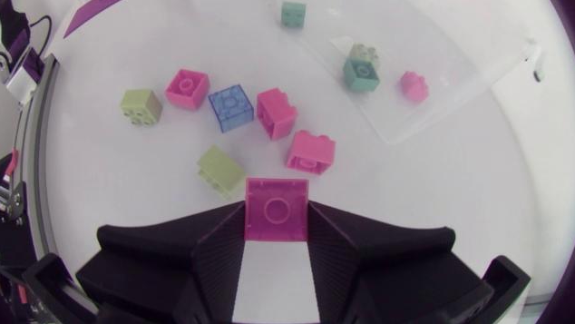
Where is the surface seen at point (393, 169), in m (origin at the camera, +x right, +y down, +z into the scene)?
(0.106, 0.008, 0.188)

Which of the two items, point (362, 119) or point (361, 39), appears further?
point (361, 39)

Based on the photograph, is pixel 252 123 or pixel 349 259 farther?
pixel 252 123

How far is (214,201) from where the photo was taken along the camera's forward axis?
154 mm

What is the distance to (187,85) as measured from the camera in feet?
0.552

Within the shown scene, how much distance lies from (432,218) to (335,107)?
0.160m

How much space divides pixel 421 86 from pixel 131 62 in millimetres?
377

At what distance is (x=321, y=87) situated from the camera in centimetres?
20.9

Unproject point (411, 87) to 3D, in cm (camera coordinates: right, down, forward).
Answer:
(15.7, -9.1, 21.4)

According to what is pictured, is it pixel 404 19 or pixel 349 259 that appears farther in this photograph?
pixel 404 19

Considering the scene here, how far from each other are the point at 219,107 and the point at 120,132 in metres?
0.115

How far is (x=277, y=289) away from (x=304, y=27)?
0.308 metres

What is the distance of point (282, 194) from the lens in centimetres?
9.7

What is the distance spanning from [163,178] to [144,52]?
0.186 meters

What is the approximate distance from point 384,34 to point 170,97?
0.340m

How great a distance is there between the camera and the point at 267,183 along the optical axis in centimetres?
9.7

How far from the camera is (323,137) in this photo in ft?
0.502

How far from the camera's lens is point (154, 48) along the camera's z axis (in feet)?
0.659

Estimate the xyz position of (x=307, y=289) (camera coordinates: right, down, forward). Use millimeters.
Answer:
(17, 101, 141)

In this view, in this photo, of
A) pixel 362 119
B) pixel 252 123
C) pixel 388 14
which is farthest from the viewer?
pixel 388 14

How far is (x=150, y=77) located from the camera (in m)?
0.185

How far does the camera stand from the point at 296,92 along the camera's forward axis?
20.2 centimetres

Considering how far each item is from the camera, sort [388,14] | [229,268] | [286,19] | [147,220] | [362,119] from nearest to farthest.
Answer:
[229,268]
[147,220]
[362,119]
[286,19]
[388,14]
